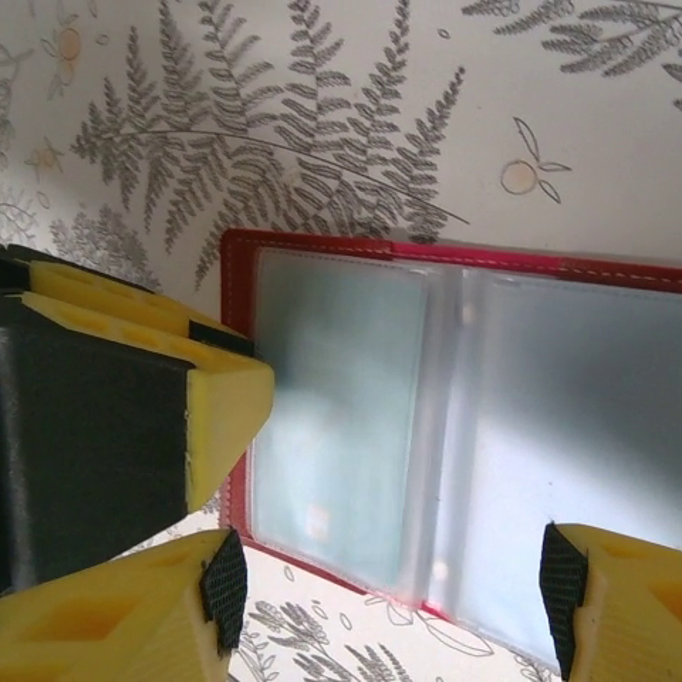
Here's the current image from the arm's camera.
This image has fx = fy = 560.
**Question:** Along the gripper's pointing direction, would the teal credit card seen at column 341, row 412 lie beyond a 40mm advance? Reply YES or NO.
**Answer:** YES

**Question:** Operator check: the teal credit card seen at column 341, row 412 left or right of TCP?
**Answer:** Left

